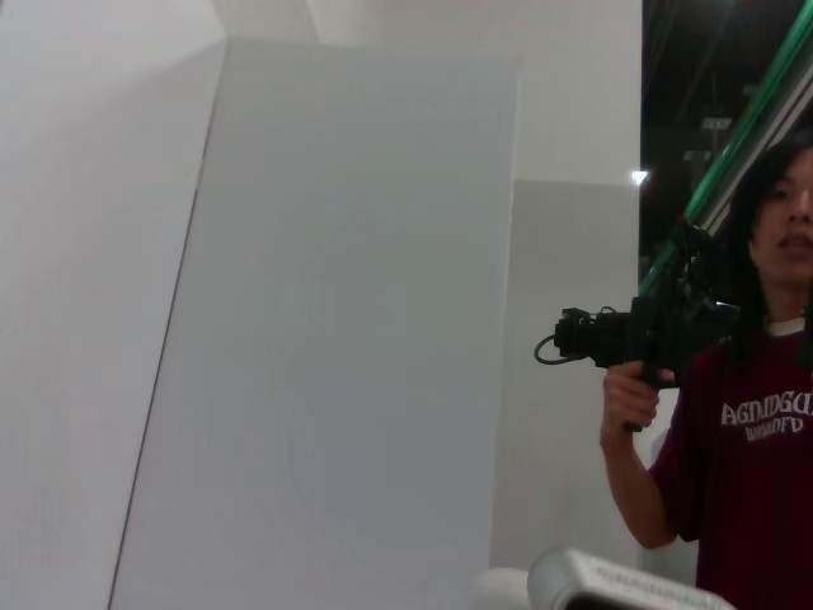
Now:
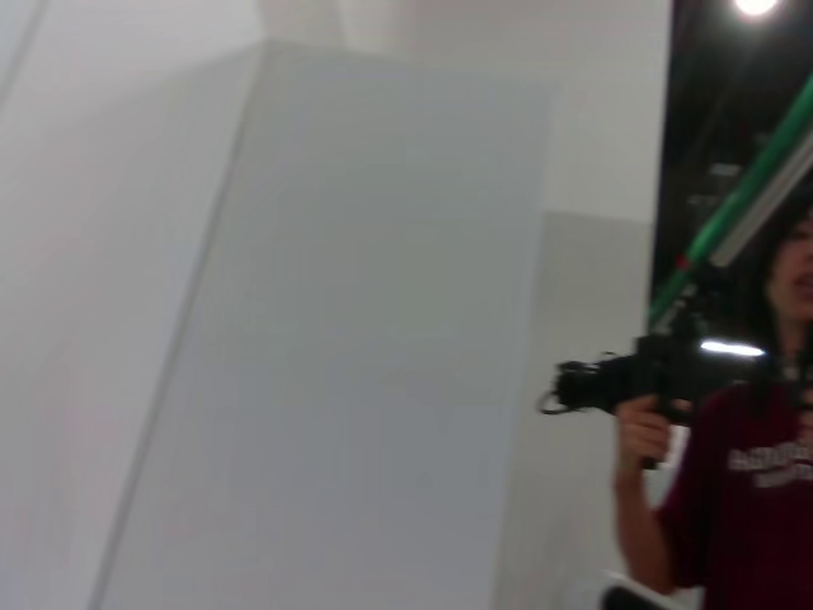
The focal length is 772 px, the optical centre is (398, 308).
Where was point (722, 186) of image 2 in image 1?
[715, 140]
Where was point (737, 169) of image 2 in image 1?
[728, 122]
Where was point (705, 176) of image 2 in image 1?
[699, 131]
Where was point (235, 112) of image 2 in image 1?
[204, 113]
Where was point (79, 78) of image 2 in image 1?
[39, 97]
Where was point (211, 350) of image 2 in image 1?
[198, 347]
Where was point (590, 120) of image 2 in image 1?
[569, 86]
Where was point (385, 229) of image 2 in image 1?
[359, 217]
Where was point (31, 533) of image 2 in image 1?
[34, 536]
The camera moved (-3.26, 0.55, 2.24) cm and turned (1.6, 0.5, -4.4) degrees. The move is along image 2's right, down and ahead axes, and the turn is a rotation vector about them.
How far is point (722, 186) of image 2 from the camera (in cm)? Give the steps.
Match in image 1: (715, 140)
Lens distortion: small
Corrected for the turn = (715, 140) rotated by (-1.6, -0.5, 4.4) degrees = (717, 187)
Shift in x = 717 - 722 = -5 px, too small to triangulate
Estimated depth ≈ 545.4 cm
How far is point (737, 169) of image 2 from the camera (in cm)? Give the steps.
Match in image 1: (728, 122)
Lens distortion: small
Corrected for the turn = (728, 122) rotated by (-1.6, -0.5, 4.4) degrees = (730, 171)
Shift in x = 730 - 737 = -7 px, too small to triangulate
Estimated depth ≈ 527.9 cm
